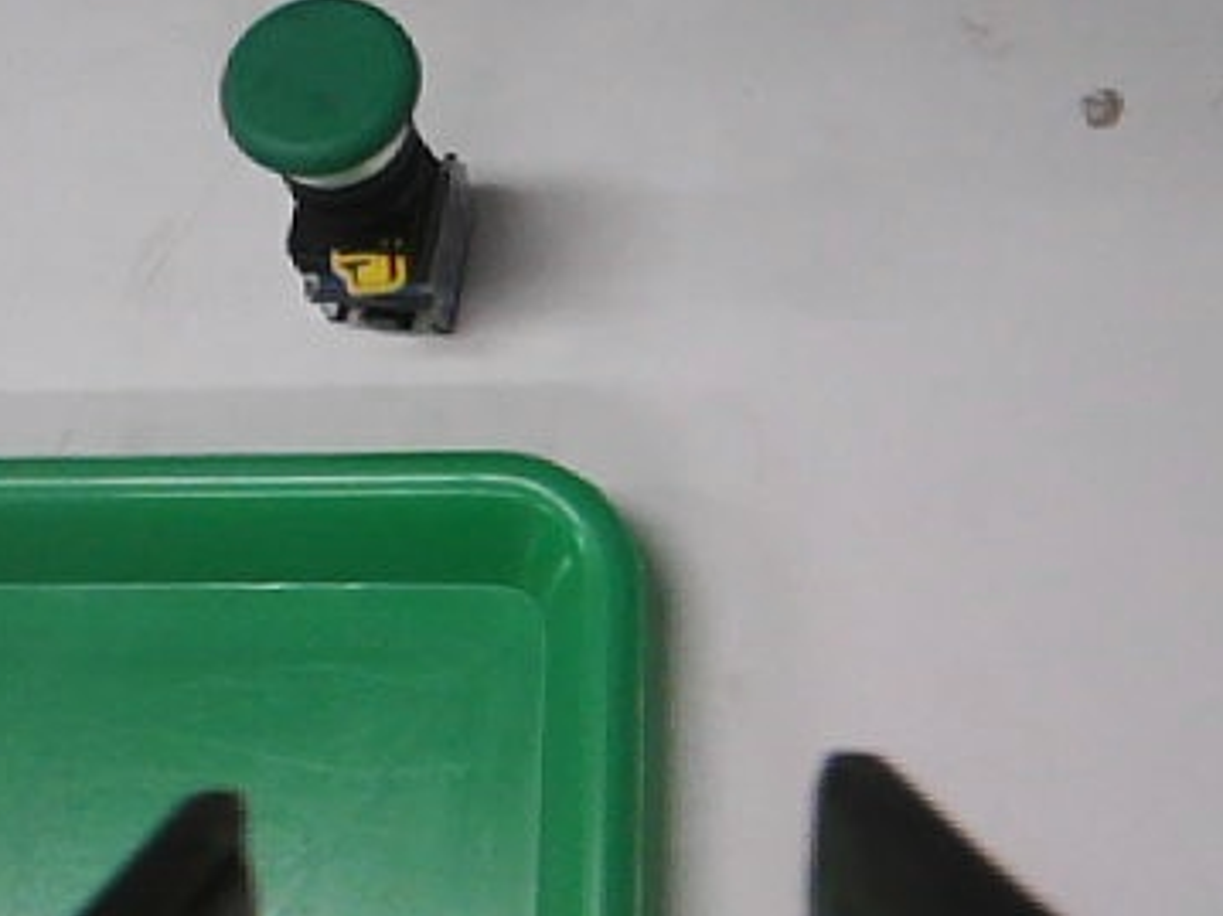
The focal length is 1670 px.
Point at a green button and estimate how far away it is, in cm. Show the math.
Location: (325, 76)
Edges: (223, 86), (420, 86)
Size in pixels = 420 - 223 = 197 px
Real size ~ 3.8 cm
Depth = focal length * real size / size in pixels = 1670 * 3.8 / 197 = 32.2 cm
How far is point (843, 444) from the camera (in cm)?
35.3
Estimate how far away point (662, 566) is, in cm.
34.7
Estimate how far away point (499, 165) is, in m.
0.391
